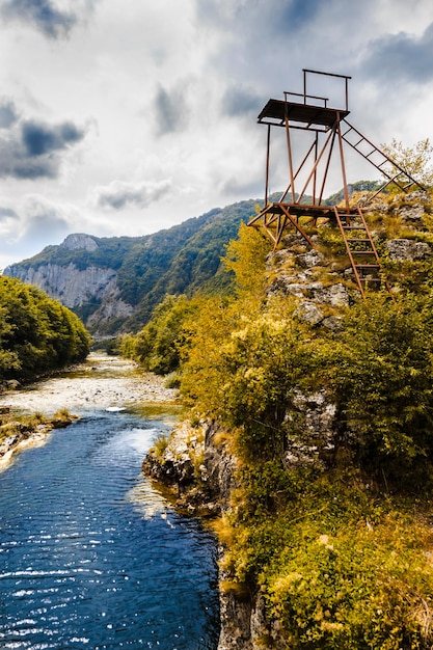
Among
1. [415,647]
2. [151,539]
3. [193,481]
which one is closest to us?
[415,647]

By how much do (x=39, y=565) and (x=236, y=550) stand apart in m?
8.42

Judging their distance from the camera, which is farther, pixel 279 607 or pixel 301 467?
pixel 301 467

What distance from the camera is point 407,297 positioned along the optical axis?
12250 millimetres

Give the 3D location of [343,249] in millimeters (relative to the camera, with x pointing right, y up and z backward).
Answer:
(8076, 4799, -21312)

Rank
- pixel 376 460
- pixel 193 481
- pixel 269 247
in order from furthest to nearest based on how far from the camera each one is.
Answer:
pixel 269 247 → pixel 193 481 → pixel 376 460

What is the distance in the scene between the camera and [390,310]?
1118 centimetres

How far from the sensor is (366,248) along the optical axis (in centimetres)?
2072

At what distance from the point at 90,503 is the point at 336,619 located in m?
14.8

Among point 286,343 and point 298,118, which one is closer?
point 286,343

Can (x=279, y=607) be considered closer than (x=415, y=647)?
No

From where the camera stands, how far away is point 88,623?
10.4 metres

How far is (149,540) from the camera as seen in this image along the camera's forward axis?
14.7 m

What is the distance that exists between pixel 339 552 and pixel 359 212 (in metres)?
19.3

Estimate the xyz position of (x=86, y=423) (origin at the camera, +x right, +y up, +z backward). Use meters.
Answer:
(-12.80, -9.68, -32.97)

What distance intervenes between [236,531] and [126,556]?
5.82 m

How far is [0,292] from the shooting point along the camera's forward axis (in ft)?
198

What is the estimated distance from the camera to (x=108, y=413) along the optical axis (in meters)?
36.7

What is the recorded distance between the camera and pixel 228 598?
1077 cm

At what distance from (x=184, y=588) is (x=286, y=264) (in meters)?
16.8

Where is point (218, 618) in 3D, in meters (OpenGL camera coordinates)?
(0.07, -9.35, -10.66)

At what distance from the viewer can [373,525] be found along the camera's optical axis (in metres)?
9.09

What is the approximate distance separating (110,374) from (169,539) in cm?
6507
